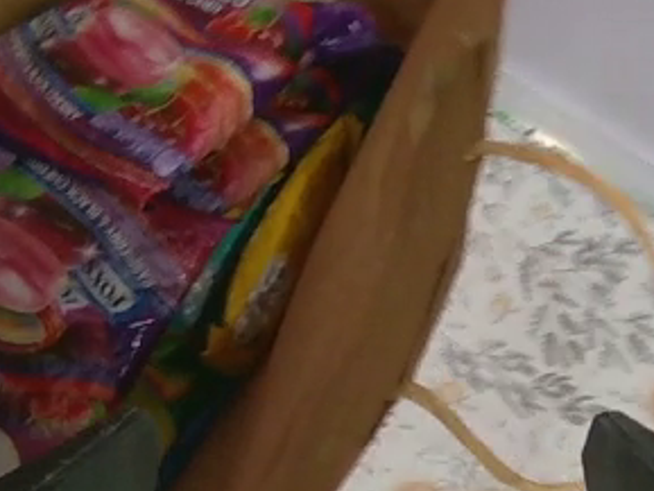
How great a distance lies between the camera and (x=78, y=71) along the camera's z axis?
1.184 ft

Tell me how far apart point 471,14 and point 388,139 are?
5.4 centimetres

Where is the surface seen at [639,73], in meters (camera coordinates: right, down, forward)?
(0.186, -0.102, 0.521)

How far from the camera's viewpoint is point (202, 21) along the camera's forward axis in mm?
374

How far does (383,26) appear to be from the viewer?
0.407 m

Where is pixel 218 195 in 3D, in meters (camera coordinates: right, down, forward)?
(-0.044, -0.020, 0.368)

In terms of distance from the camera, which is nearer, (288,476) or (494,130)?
(288,476)

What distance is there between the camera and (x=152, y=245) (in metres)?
0.343

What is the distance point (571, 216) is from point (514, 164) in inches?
1.87

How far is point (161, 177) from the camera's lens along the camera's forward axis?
12.79 inches

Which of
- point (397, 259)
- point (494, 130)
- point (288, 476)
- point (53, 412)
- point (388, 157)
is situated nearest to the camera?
point (288, 476)

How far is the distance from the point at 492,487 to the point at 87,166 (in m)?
0.273

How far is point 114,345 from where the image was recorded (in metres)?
0.331

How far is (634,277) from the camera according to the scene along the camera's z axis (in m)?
0.534

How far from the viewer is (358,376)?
0.798 feet

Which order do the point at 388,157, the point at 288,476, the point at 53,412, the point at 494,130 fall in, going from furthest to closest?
the point at 494,130 > the point at 53,412 > the point at 388,157 > the point at 288,476

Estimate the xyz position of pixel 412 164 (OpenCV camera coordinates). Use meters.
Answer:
(0.028, -0.026, 0.285)

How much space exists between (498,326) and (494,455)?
7.5cm

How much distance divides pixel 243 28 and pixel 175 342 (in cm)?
13.2

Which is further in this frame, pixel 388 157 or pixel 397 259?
pixel 388 157

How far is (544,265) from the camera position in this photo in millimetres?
523

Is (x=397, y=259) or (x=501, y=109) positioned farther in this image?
(x=501, y=109)

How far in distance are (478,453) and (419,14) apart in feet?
0.760
